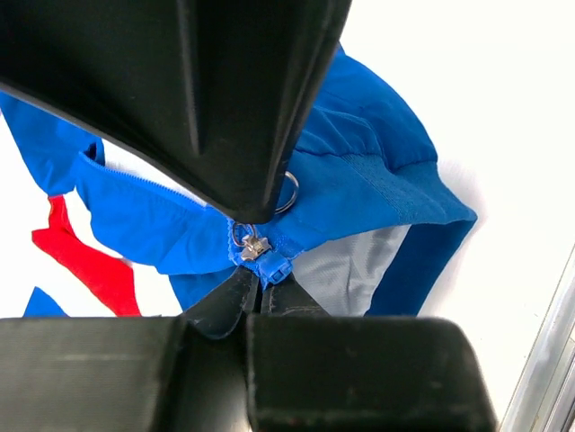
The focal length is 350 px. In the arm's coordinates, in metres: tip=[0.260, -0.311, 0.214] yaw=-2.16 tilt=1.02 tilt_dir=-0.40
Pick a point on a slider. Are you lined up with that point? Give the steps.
Slider: pixel (254, 246)
Spot straight below the gripper: (336, 257)
Gap right in the image ≈ 0.005 m, after correcting for the viewing angle (in raw pixels, the point is left of the landing spot)
Gap up in the image ≈ 0.005 m
Image right, in the arm's axes = (cos(yaw), sin(yaw)) = (cos(-2.16), sin(-2.16)) = (-0.556, -0.831)
Image up, in the arm's axes = (-sin(yaw), cos(yaw)) = (0.831, -0.556)
Move = gap right × image right + gap up × image up = 0.005 × (-0.556, -0.831) + 0.005 × (0.831, -0.556) = (0.001, -0.007) m
New position = tip + move = (0.260, -0.311) + (0.001, -0.007) = (0.261, -0.318) m
Distance to move = √(0.001² + (-0.007)²) = 0.007 m
Lined up (within 0.02 m)? 0.007 < 0.02, so yes
